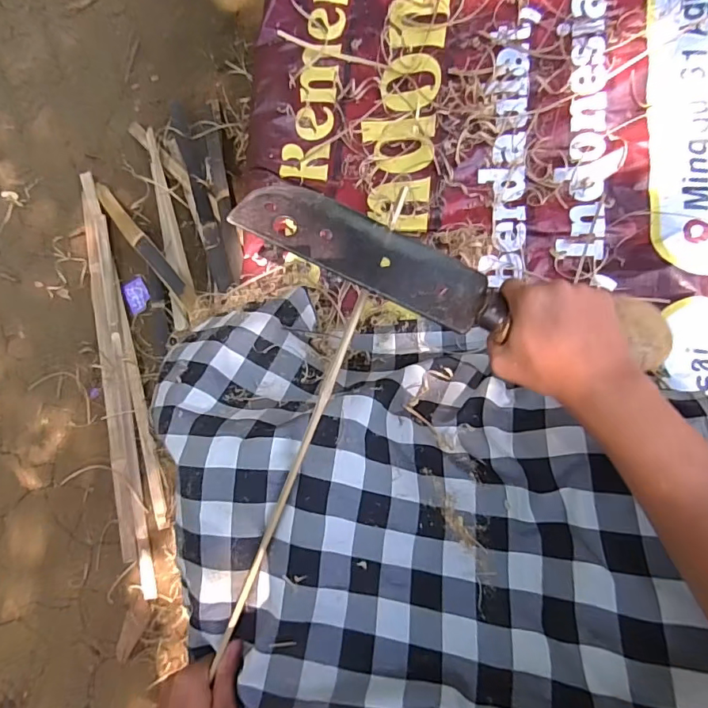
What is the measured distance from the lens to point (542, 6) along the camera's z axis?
0.616 metres

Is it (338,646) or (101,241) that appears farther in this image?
(101,241)

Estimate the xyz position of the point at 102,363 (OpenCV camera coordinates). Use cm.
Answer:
(-59.8, 2.4, 113.2)

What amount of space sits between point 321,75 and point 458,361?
455mm

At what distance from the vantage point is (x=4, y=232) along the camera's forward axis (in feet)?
3.998

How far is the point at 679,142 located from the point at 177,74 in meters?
1.136

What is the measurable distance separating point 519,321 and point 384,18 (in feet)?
1.771

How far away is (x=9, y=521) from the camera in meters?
1.149

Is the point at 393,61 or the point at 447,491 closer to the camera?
the point at 447,491

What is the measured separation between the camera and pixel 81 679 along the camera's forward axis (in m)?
1.058

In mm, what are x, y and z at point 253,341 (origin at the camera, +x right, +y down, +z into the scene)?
(-113, -14, 538)

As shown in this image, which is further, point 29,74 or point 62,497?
point 29,74

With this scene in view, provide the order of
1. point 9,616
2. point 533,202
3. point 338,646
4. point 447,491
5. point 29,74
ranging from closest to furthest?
point 338,646 → point 447,491 → point 533,202 → point 9,616 → point 29,74

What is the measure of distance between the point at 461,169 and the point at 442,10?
0.228 metres

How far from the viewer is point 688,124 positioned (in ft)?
1.908

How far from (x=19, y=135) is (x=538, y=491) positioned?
147.1 cm

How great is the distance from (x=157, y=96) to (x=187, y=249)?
43.7 centimetres

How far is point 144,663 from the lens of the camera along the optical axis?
3.444 feet

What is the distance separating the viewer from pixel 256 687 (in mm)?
399

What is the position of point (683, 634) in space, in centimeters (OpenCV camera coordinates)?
(23.2, 19.8, 33.5)

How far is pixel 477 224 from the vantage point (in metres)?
0.586

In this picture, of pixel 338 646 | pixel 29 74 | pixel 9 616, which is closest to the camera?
pixel 338 646

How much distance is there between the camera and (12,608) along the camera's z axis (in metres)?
1.117
